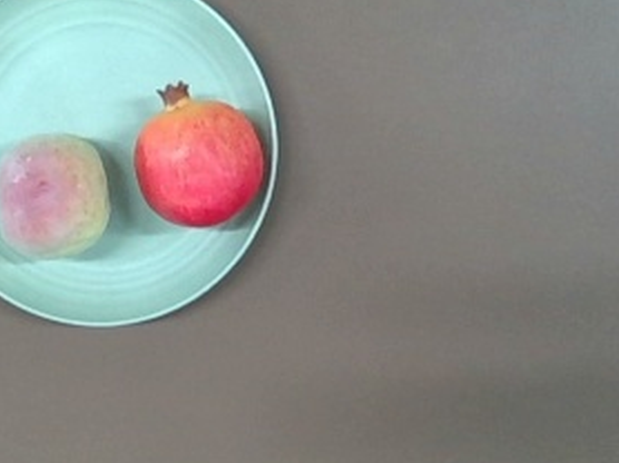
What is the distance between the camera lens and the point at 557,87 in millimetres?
583

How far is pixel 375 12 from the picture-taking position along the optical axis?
56.3 cm

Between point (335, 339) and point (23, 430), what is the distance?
221 millimetres

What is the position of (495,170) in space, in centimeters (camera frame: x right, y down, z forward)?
(11.9, -4.0, 58.5)

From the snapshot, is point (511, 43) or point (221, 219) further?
point (511, 43)

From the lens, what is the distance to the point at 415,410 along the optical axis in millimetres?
599

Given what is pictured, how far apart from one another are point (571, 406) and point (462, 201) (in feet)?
0.521

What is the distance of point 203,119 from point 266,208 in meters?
0.083

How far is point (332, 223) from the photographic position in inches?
22.70

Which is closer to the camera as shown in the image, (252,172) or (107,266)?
(252,172)

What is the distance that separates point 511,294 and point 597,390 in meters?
0.089

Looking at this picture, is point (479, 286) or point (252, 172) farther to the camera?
point (479, 286)

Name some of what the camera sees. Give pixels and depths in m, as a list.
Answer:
- pomegranate [199,161]: 0.488 m
- green plate [96,45]: 0.537 m

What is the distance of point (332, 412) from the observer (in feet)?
1.944

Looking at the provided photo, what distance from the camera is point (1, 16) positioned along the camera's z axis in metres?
0.515

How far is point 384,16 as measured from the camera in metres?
0.564

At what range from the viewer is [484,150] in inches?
22.94

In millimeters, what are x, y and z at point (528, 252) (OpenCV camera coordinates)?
(142, 14, 595)
